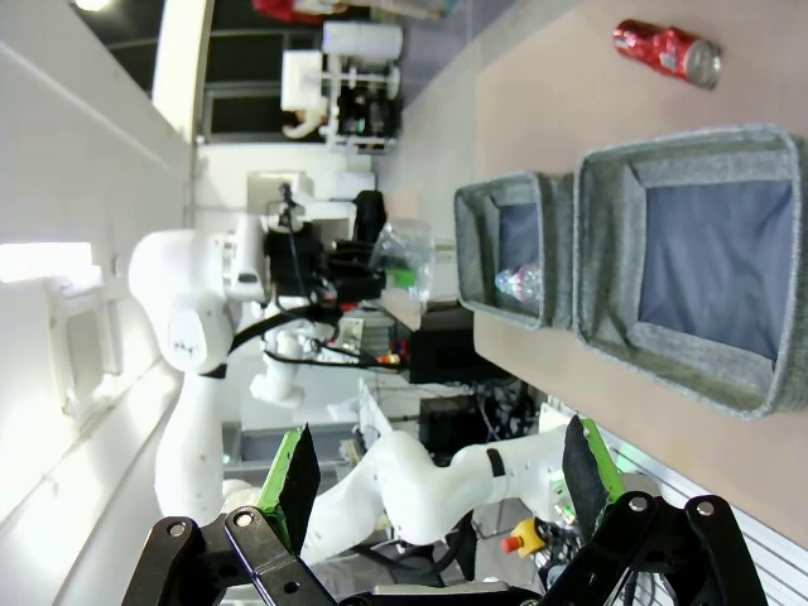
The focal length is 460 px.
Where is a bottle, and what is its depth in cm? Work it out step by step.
Position in the image: (520, 283)
Opposite edges: (517, 269), (520, 300)
Size in pixels = sqrt((520 - 517)^2 + (300 - 269)^2) = 31 px
True size ≈ 4.8 cm
Depth = focal length * true size / size in pixels = 460 * 4.8 / 31 = 71.2 cm
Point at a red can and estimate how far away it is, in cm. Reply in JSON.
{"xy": [677, 53], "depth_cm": 33.7}
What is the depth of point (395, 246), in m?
0.54
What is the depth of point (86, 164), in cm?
236.3
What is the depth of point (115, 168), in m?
2.83
